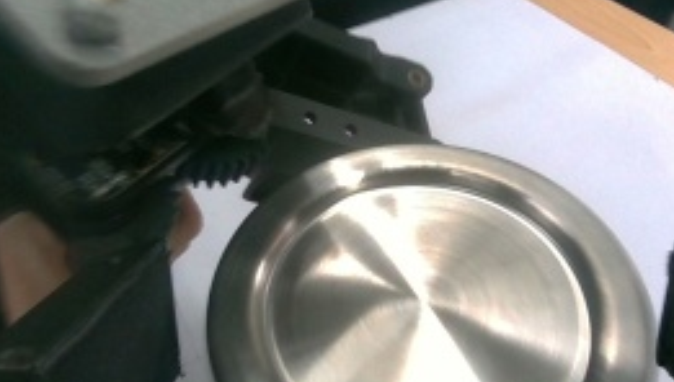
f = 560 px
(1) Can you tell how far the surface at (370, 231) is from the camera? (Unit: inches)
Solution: Close to 3.3 inches.
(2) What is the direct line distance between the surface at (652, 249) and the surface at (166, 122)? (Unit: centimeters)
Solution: Approximately 31.0 centimeters.
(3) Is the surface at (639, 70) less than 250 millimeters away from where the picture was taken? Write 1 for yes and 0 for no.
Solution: 0
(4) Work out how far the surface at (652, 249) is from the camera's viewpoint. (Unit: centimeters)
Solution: 31.7 centimeters from the camera.
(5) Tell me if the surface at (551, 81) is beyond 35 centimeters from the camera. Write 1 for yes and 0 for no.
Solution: 1
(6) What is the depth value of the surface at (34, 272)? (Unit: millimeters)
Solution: Roughly 98 millimeters.
